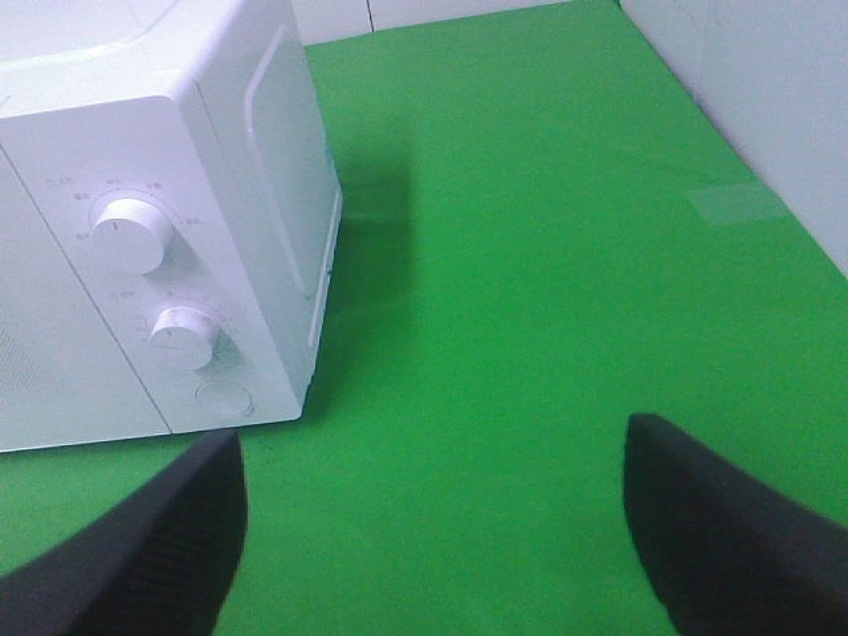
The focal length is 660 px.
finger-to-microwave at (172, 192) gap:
265 mm
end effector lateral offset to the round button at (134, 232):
Left 141 mm
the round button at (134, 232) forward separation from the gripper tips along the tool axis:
224 mm
